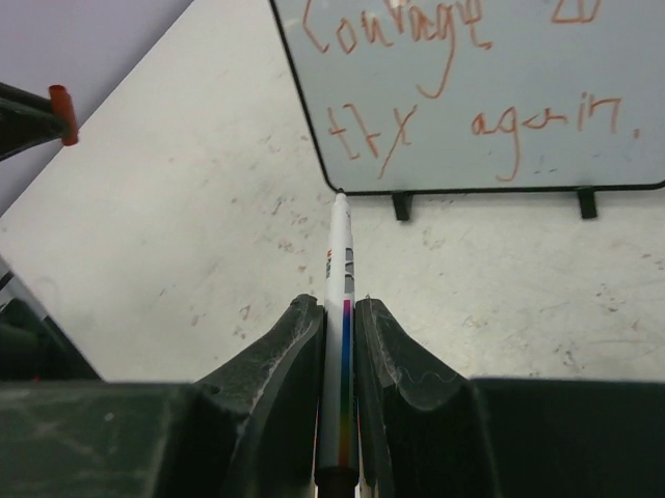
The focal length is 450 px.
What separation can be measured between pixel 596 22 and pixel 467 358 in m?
0.257

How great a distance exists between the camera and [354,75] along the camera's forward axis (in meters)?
0.366

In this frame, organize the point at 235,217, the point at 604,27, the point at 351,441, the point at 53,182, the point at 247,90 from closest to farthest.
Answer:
1. the point at 351,441
2. the point at 604,27
3. the point at 235,217
4. the point at 247,90
5. the point at 53,182

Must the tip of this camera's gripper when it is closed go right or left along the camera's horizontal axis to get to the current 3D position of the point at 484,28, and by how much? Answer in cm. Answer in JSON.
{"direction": "right", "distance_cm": 10.5}

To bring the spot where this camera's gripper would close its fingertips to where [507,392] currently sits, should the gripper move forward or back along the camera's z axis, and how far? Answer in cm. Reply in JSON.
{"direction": "back", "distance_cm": 11.8}

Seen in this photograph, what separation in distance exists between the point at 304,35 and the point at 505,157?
0.190m

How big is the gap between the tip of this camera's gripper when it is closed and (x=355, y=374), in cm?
3.8

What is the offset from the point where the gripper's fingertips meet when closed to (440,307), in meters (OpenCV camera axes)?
(0.091, 0.033, 0.239)

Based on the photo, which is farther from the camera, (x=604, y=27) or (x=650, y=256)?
(x=650, y=256)

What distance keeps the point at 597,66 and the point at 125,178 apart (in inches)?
22.33

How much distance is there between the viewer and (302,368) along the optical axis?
86 millimetres

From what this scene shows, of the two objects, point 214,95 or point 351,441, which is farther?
point 214,95

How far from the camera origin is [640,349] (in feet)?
1.049

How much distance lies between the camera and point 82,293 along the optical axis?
1.832 ft

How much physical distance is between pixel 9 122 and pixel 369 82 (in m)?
0.256

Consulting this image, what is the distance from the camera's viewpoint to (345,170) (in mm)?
432

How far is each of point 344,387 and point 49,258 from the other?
63.1 cm

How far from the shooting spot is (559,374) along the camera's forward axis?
33.3cm

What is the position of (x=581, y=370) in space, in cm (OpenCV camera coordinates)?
(18.6, 9.1, 32.8)

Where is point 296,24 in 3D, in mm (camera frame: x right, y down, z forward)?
(-28, -177, 355)

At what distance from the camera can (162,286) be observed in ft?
1.687

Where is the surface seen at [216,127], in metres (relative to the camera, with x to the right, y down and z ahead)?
(-0.152, -0.161, 0.599)

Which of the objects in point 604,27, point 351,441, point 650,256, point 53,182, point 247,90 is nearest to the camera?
point 351,441

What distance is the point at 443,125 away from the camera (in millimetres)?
368

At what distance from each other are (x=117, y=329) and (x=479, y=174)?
1.376ft

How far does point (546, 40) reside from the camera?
0.302 meters
